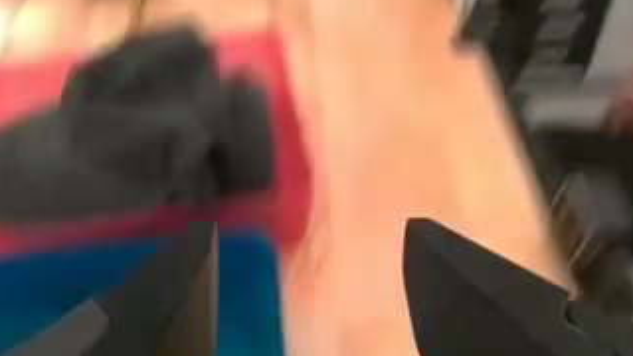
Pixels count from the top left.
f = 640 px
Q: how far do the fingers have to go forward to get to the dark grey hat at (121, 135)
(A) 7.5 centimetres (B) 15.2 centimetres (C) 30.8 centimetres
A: C
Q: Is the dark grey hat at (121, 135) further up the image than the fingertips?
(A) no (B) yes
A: B
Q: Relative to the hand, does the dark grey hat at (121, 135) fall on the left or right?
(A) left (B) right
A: A
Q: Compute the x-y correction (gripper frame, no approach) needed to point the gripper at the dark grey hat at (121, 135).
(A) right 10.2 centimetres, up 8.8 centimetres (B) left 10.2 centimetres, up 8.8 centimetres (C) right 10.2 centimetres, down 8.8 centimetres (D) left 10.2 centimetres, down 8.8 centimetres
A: D
